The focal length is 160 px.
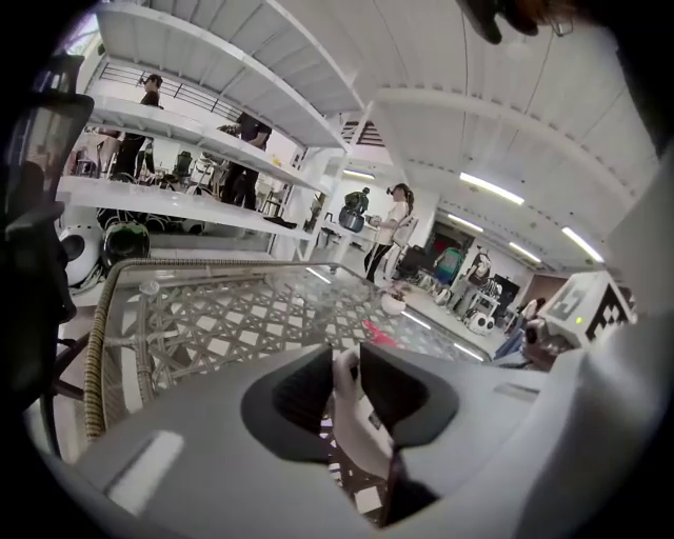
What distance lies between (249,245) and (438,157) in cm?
370.5

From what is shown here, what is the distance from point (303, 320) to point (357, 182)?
5.51m

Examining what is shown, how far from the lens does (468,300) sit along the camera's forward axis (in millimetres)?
3017

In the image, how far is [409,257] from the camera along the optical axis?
3697 mm

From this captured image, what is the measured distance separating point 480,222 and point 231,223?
606.3 cm

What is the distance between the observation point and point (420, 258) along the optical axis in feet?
11.89

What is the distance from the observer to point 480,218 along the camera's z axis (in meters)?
3.88

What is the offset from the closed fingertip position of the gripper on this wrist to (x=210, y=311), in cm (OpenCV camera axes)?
(-18.8, 1.2, 7.3)

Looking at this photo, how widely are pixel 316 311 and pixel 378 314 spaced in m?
0.17

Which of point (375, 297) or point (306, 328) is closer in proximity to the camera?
point (306, 328)

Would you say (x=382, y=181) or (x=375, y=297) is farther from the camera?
(x=382, y=181)

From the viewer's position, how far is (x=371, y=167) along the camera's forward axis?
4201 millimetres

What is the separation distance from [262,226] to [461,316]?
4.18 metres

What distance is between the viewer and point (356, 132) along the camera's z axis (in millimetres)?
1156

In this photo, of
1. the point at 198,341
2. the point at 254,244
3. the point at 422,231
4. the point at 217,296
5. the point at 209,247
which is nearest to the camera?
the point at 198,341

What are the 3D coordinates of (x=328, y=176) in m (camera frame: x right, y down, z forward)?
(-0.389, -3.417, 5.620)

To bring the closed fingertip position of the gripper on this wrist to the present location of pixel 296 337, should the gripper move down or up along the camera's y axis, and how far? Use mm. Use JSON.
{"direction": "down", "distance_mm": 53}

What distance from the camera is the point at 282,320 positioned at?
0.773 ft

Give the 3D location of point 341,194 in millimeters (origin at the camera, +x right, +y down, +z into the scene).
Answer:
(122, -2437, 5171)

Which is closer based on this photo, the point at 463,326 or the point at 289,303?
the point at 289,303

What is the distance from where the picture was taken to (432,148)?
7.789 feet

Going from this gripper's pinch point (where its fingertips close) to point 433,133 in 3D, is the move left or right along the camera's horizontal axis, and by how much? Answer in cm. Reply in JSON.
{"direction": "right", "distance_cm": 159.6}

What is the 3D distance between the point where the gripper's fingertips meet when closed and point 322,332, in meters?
0.15

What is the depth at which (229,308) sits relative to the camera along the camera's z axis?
205mm

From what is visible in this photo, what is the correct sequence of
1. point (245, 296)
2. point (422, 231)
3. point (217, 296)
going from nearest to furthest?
point (217, 296)
point (245, 296)
point (422, 231)

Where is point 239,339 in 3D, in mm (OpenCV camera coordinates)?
(-123, 93, 168)

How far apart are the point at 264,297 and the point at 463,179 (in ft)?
11.09
